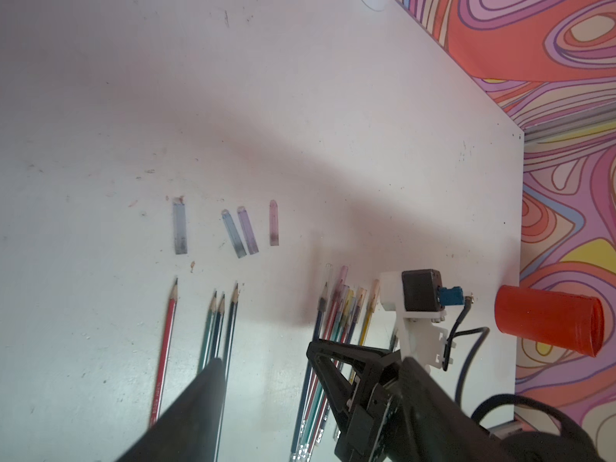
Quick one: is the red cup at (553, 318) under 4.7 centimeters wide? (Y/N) N
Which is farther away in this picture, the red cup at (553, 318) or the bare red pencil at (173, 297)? the red cup
